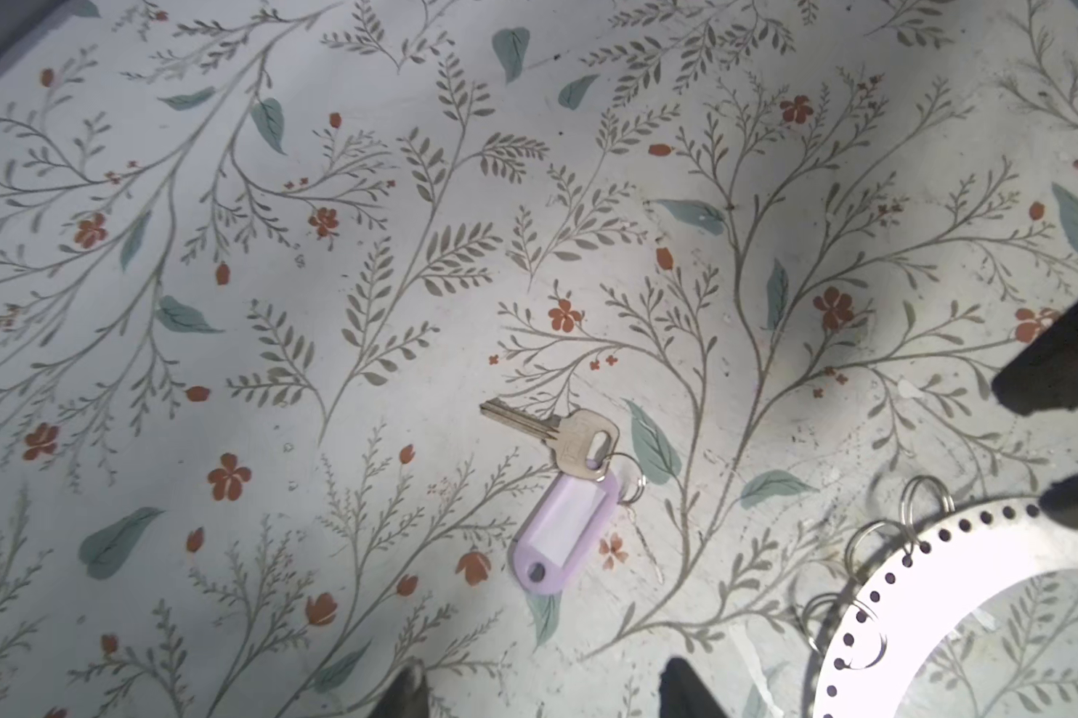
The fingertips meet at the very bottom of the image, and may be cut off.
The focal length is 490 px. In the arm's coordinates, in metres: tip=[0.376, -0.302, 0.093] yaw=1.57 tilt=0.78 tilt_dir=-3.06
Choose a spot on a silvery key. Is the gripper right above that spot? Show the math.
Silvery key: at (561, 432)
Spot straight below the gripper: (554, 641)
Gap right in the picture ~ 0.004 m
Gap up in the picture ~ 0.068 m
Picture right, in the arm's axes = (cos(yaw), sin(yaw)) = (cos(1.57), sin(1.57)) = (0.001, 1.000)
Picture up, in the arm's axes = (-sin(yaw), cos(yaw)) = (-1.000, 0.001)
Move = gap right * picture right + gap up * picture up = 0.004 * (0.001, 1.000) + 0.068 * (-1.000, 0.001) = (-0.068, 0.004) m
Goal = tip + move = (0.376, -0.302) + (-0.068, 0.004) = (0.308, -0.298) m
Distance to move = sqrt((-0.068)**2 + 0.004**2) = 0.068 m
Lined up (within 0.02 m)? 0.068 >= 0.02, so no
